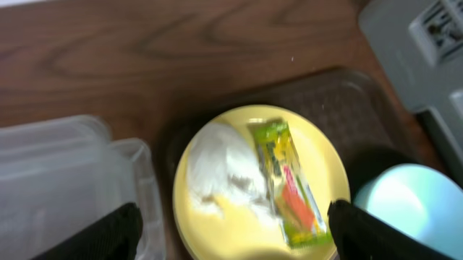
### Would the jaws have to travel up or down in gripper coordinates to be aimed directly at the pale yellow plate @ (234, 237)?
Down

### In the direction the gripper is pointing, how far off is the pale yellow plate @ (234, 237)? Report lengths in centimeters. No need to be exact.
10 cm

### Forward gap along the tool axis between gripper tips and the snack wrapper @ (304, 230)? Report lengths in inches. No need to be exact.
4 in

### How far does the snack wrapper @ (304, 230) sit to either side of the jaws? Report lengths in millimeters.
Right: 74 mm

